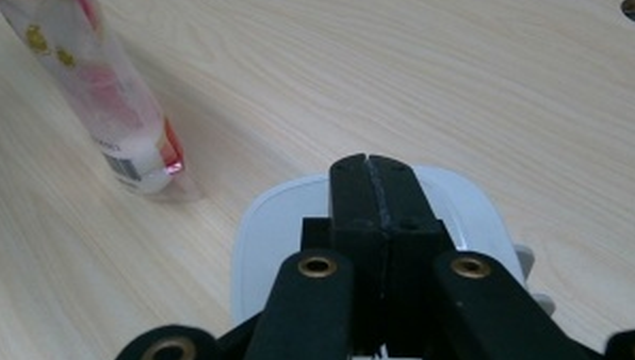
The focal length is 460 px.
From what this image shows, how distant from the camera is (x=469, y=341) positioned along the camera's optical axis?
0.196 feet

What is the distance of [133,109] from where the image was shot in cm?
24.1

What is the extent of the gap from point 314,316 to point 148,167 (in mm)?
229

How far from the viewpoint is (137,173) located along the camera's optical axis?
270 millimetres

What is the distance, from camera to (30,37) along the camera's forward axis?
21.2 cm

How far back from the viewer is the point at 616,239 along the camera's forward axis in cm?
26.2

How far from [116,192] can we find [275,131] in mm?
118

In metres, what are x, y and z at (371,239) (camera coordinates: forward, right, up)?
(0.081, 0.009, -0.010)

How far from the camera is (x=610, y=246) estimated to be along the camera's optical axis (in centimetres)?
26.0

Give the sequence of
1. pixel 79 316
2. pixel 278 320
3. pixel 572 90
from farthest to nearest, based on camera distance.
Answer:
pixel 572 90, pixel 79 316, pixel 278 320

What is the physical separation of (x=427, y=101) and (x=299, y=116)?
0.314 ft

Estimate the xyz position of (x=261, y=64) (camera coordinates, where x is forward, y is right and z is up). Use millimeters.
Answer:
(384, -47, 96)

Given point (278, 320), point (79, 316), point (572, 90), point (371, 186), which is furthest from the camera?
point (572, 90)

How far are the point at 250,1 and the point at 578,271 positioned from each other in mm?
361

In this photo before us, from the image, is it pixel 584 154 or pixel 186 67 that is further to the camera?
pixel 186 67

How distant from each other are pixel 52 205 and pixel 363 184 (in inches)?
11.40

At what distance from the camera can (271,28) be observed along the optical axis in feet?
1.358

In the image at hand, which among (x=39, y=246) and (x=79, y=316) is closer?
(x=79, y=316)

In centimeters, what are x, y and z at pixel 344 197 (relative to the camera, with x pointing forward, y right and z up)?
(9.2, 0.5, -0.3)

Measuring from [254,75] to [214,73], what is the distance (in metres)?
0.035

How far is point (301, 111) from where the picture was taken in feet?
1.139

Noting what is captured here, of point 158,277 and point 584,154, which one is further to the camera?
point 584,154

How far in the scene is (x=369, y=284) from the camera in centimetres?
8.3
